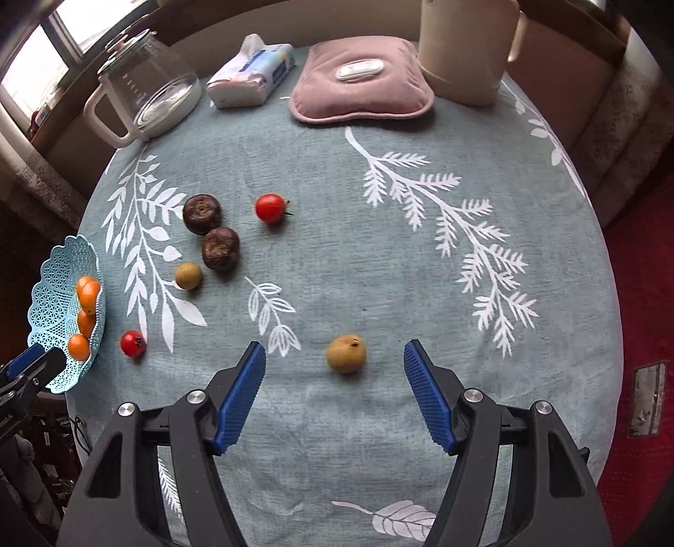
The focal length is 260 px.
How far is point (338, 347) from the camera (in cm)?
17.5
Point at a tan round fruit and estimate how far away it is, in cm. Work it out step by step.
Location: (347, 352)
Opposite edges: (326, 359), (366, 349)
Span in the image = √((366 - 326)² + (359 - 349)²) = 41 px
Real span ≈ 2.8 cm
Distance = focal length · real span / span in the image = 260 · 2.8 / 41 = 17.8 cm
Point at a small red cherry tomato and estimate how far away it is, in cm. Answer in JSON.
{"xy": [132, 342], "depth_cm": 19.7}
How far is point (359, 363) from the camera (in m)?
0.17
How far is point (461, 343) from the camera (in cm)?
17.9
